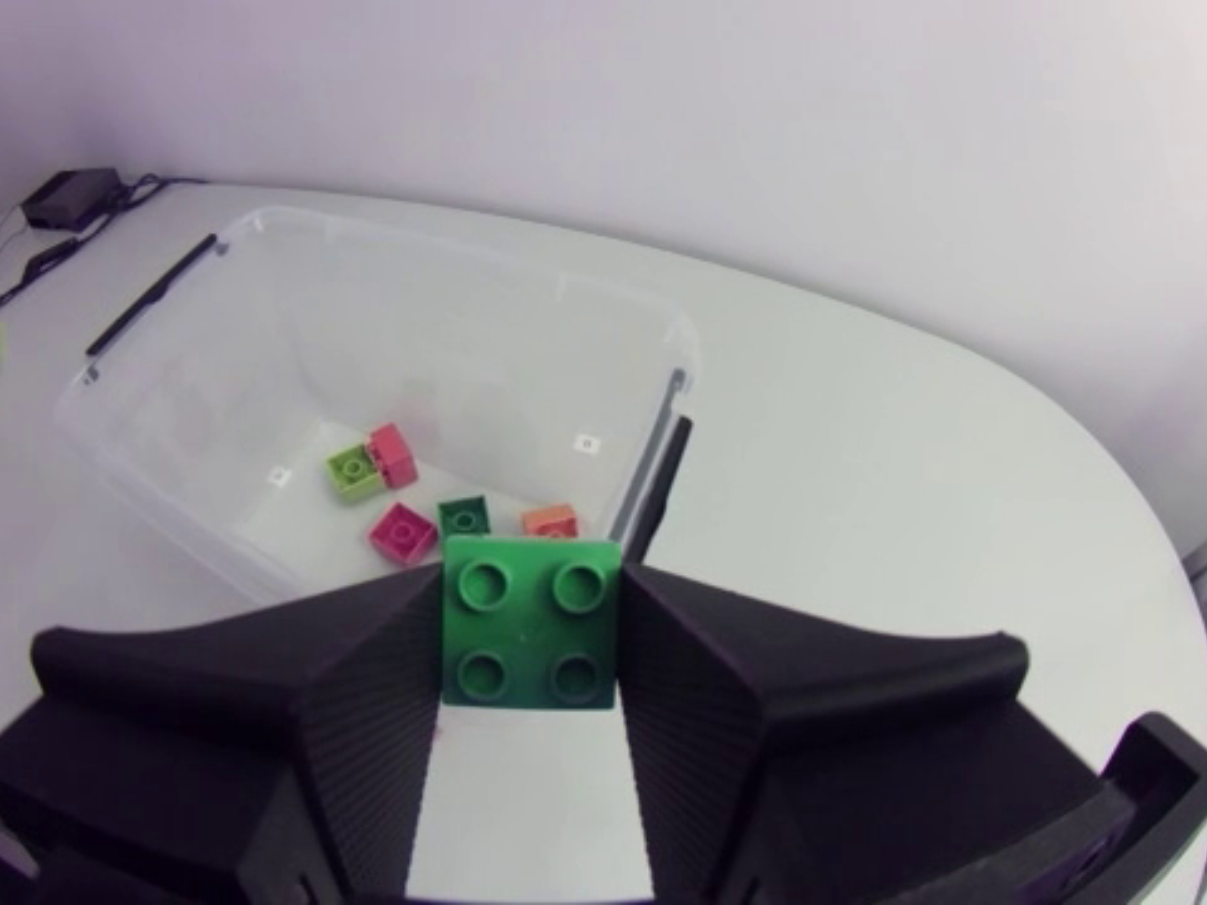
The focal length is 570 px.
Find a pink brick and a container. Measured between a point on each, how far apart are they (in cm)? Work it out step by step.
Pink brick: at (391, 451), depth ≈ 37.5 cm
Container: at (345, 325), depth ≈ 34.4 cm
Gap across the image ≈ 8.4 cm
Depth gap = 37.5 − 34.4 = 3.1 cm
Straight-line distance = √(gap across the image² + depth gap²) = √(8.4² + 3.1²) = 9.0 cm
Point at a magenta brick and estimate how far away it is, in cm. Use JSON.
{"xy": [401, 531], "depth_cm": 35.5}
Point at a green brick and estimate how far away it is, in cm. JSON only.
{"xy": [529, 589], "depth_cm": 9.5}
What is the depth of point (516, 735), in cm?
29.5
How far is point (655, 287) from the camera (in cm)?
53.3
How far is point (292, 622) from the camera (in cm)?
6.0
